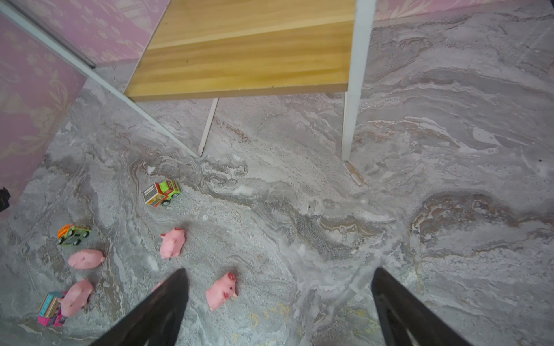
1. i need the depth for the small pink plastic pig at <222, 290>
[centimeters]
27.0 cm
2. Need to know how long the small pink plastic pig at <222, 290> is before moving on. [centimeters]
4.5 cm
